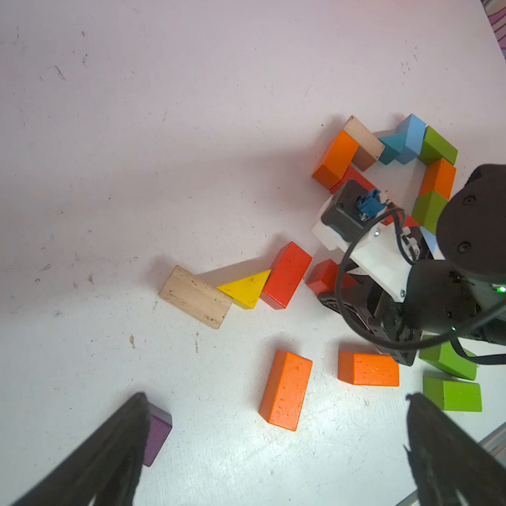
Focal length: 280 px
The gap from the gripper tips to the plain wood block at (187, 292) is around 171 millimeters.
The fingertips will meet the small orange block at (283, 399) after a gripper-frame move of 8 millimeters right, 144 millimeters down and 110 millimeters forward.
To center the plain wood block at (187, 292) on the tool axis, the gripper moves 76 millimeters left and 56 millimeters down.
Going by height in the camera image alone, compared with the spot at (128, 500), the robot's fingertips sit higher.
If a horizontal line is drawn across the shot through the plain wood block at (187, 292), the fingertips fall below it.
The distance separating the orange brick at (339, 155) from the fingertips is 301 millimeters.
